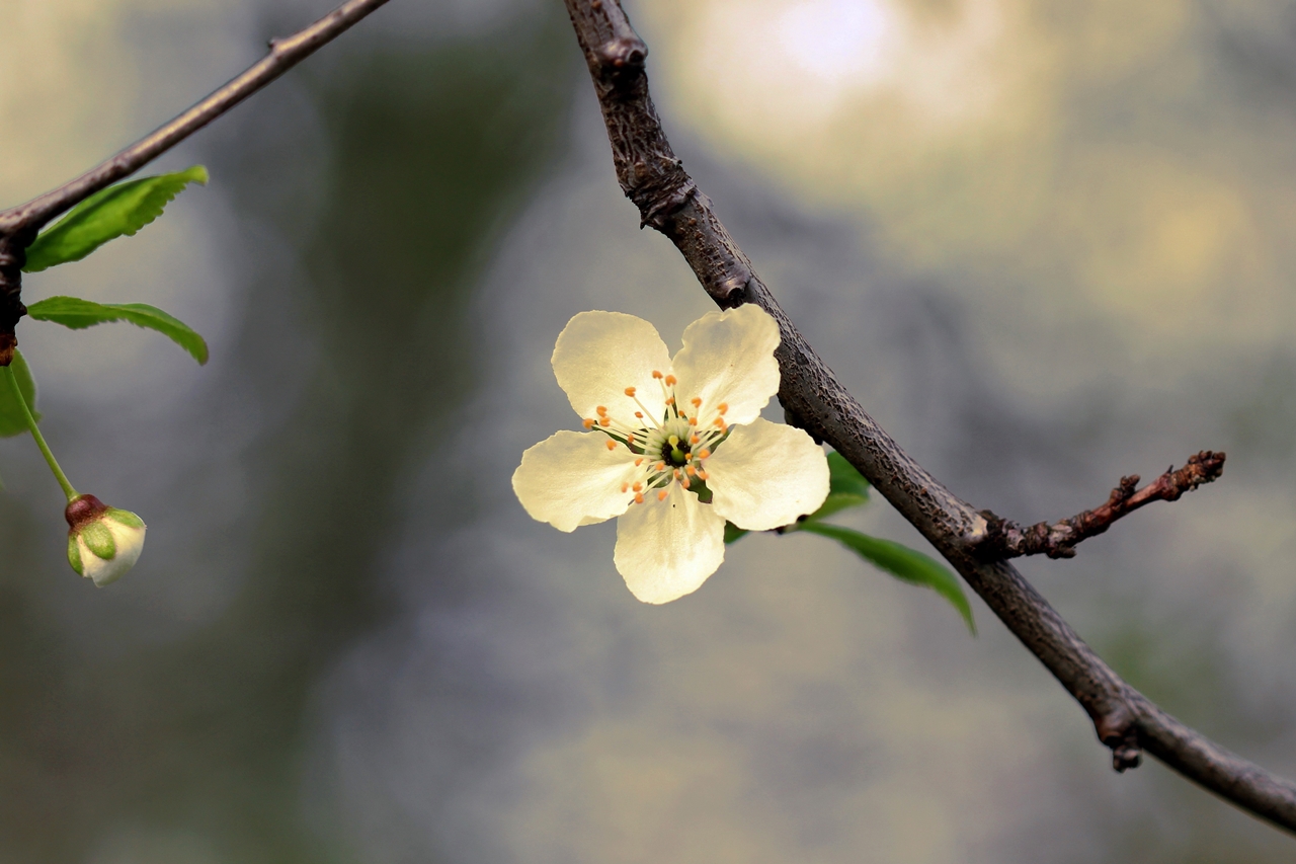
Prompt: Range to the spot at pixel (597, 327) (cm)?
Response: Looks like 8.4 centimeters.

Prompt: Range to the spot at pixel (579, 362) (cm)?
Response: Looks like 8.5 centimeters.

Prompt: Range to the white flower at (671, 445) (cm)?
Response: Looks like 8.6 centimeters.

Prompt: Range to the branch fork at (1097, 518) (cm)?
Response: Looks like 6.9 centimeters.

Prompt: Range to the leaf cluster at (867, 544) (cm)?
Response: Looks like 9.1 centimeters.

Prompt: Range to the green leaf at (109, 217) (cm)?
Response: Looks like 7.2 centimeters.

